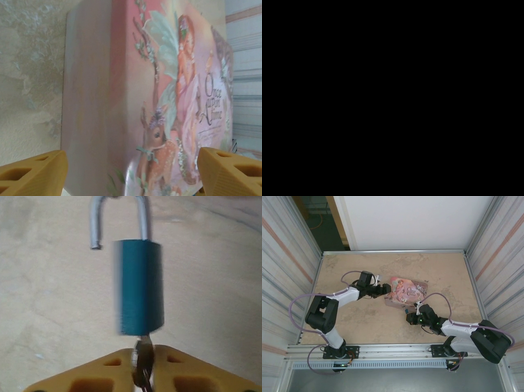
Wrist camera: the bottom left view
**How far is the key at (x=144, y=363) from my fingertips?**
Something like 1.4 centimeters.

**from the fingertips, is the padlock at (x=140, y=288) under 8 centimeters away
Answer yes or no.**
yes

